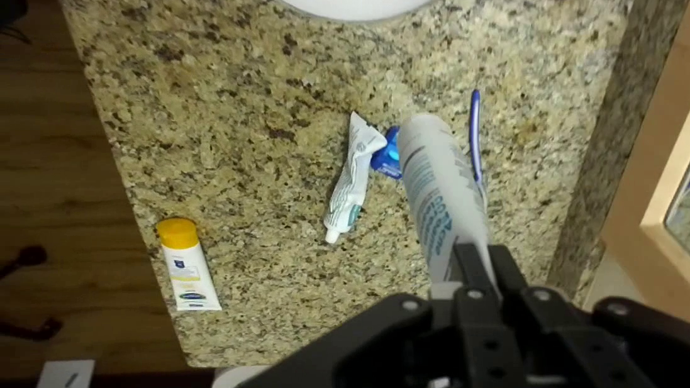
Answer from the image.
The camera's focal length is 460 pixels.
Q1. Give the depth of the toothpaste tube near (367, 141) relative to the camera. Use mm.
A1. 499

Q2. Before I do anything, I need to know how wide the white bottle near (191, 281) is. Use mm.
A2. 46

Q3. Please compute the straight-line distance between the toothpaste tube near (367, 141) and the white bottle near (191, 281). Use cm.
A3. 30.6

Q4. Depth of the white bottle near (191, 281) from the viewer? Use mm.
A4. 601

